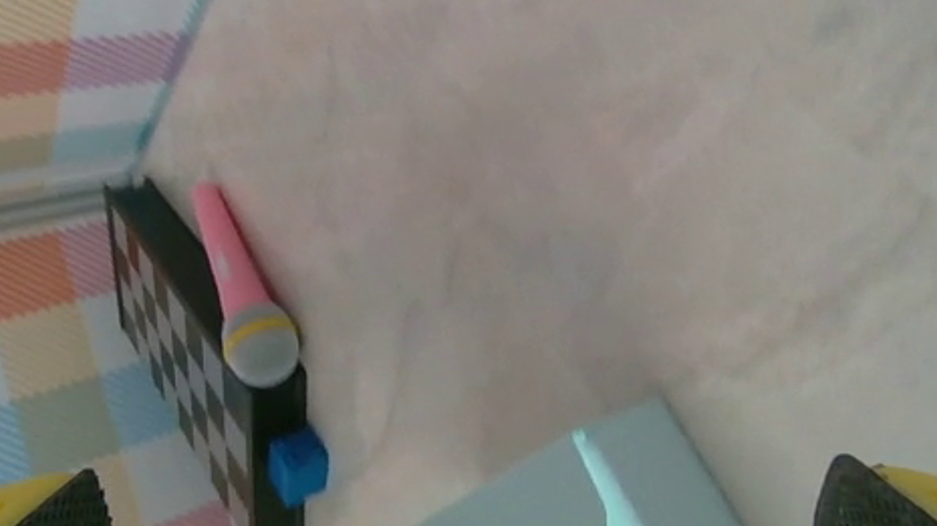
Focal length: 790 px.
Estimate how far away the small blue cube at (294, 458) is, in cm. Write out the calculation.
True size: about 4.9 cm
Endpoints: (284, 437), (313, 495)
Size in the image = sqrt((313 - 284)^2 + (495 - 437)^2) = 65 px
Depth = focal length * true size / size in the image = 790 * 4.9 / 65 = 59.6 cm
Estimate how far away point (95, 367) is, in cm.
87.3
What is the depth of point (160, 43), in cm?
66.8
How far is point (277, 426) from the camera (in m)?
0.575
